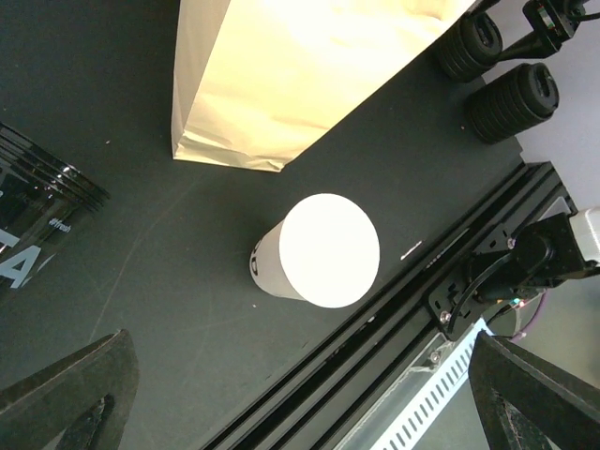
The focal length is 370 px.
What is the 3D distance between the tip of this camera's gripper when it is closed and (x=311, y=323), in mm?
296

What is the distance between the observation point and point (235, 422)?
0.33 metres

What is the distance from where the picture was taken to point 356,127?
467 millimetres

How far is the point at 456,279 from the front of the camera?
47.2 centimetres

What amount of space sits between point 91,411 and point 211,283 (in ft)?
0.88

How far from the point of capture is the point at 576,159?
2.050 feet

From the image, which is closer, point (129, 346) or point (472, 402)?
point (129, 346)

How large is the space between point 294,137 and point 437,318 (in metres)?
0.29

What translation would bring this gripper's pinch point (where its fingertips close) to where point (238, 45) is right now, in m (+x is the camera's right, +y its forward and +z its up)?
(-0.036, 0.110, 0.136)

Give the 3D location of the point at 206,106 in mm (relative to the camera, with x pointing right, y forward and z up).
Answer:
(-68, 264, 87)

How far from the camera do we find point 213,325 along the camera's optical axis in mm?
339

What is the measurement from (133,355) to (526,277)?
0.42 m

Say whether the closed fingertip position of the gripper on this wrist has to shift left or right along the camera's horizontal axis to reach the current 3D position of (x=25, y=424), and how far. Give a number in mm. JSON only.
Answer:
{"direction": "left", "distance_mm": 45}

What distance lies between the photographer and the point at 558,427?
0.06 metres

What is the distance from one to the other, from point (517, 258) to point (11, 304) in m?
0.48

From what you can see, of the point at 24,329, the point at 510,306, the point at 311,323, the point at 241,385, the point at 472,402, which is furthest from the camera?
the point at 510,306

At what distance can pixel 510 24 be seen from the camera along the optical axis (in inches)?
23.55

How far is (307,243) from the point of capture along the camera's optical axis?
27.4 centimetres

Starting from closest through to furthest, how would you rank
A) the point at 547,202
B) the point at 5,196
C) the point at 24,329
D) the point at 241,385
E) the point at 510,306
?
the point at 5,196
the point at 24,329
the point at 241,385
the point at 510,306
the point at 547,202

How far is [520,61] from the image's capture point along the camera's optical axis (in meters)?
0.62

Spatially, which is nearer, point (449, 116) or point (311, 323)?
point (311, 323)

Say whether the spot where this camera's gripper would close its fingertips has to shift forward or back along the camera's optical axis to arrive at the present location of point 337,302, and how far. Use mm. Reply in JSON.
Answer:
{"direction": "forward", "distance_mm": 177}

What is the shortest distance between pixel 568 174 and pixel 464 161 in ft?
0.82

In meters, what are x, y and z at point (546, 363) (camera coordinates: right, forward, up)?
(0.049, 0.073, -0.027)

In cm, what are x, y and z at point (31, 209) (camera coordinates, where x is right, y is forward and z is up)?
(-17.2, 23.1, 1.2)

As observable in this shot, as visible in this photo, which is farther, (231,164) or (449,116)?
(449,116)

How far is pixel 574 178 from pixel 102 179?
73.2 cm
